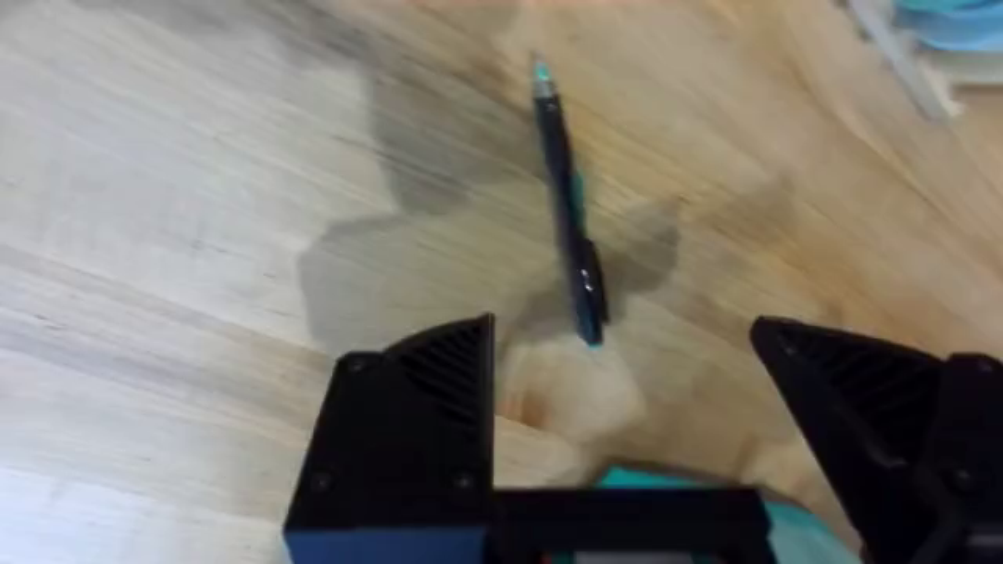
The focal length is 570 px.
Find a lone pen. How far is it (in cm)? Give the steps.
Position in the image: (566, 204)
Edges: (537, 59), (599, 345)
Apparent size = sqrt((599 - 537)^2 + (345 - 59)^2) = 293 px
Actual size: about 14.4 cm
Distance = focal length * actual size / apparent size = 570 * 14.4 / 293 = 28.0 cm
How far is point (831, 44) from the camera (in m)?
0.30
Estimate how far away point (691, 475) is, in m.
0.37
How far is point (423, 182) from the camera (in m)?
0.25
